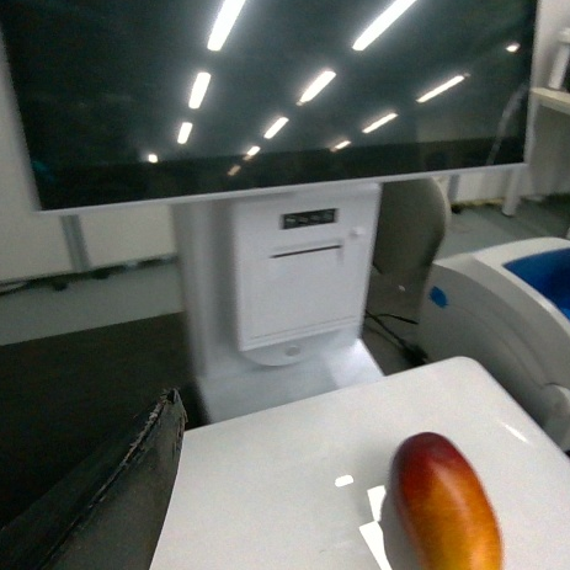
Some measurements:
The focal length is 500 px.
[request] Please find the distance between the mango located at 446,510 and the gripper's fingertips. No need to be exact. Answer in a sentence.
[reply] Measured from the fingertips, the mango located at 446,510 is 25 cm away.
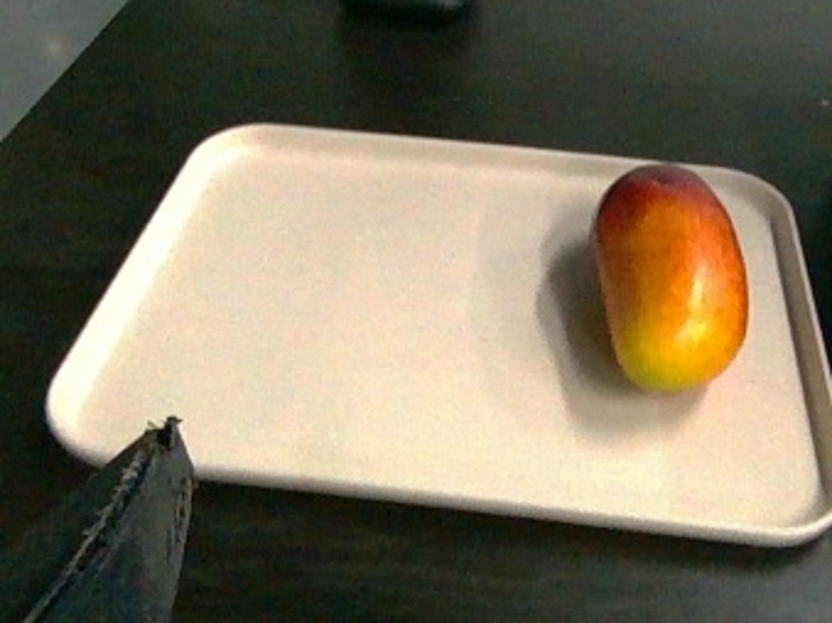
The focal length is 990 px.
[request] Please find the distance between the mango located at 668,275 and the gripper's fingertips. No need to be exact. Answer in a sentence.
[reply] Measured from the fingertips, the mango located at 668,275 is 29 cm away.
